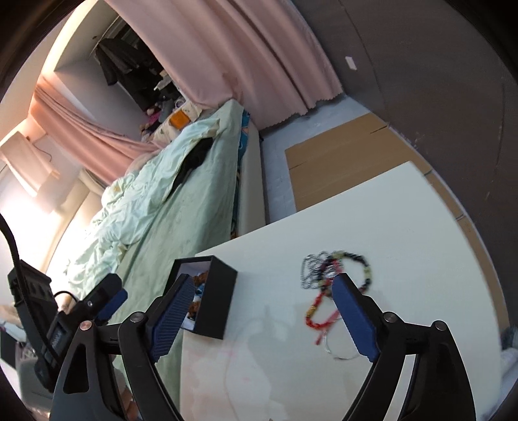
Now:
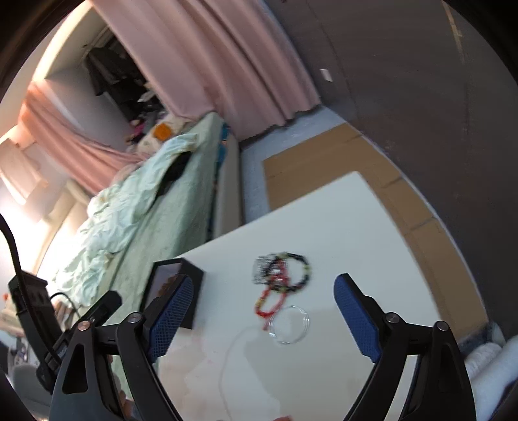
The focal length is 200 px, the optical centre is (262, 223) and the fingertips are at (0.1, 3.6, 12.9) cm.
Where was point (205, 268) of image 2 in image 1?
[237, 268]
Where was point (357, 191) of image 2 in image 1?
[414, 183]
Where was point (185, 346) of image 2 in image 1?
[213, 358]
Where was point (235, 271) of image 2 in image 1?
[275, 272]
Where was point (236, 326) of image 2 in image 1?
[280, 338]
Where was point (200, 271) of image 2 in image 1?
[233, 271]
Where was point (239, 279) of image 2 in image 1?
[280, 282]
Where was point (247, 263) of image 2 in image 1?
[292, 263]
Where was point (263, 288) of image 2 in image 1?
[315, 294]
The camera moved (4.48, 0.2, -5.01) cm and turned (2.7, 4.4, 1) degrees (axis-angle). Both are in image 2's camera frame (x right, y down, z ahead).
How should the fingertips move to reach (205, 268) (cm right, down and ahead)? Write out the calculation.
Same point in image 1: (237, 268)
Lens distortion: too large to triangulate
Depth by eye ≈ 36.2 cm
Right of the camera ≈ -10.8 cm
Down from the camera ≈ 8.7 cm
Offset = (right, down, depth) − fingertips = (-10.8, 8.7, 36.2) − (0.1, 3.6, 12.9) = (-10.9, 5.1, 23.3) cm
Between the fingers? no
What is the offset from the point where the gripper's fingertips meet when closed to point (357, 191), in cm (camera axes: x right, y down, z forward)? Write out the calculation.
Same point in image 1: (414, 183)
Lens distortion: too large to triangulate
Depth by eye ≈ 27.9 cm
Right of the camera ≈ 14.6 cm
Down from the camera ≈ -4.9 cm
Offset = (right, down, depth) − fingertips = (14.6, -4.9, 27.9) − (0.1, 3.6, 12.9) = (14.5, -8.5, 15.0) cm
Between the fingers? no
